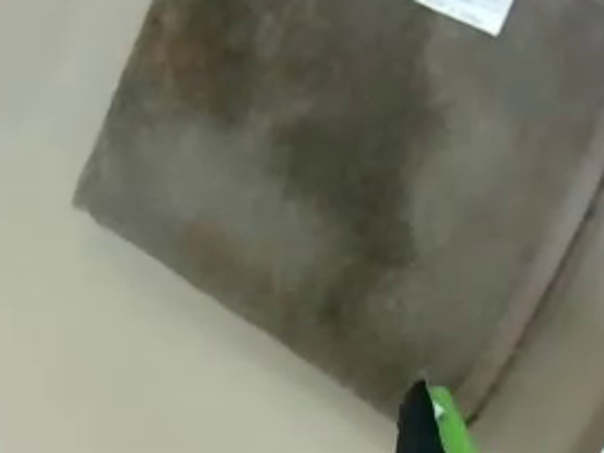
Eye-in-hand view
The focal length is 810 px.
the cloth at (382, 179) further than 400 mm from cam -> No.
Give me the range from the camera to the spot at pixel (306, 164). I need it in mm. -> 266 mm.
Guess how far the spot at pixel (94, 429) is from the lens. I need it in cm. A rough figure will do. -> 32 cm.
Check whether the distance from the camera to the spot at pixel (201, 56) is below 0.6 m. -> Yes.
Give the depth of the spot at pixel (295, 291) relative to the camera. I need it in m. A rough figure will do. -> 0.27 m.
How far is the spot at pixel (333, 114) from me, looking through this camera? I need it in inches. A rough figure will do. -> 10 in.
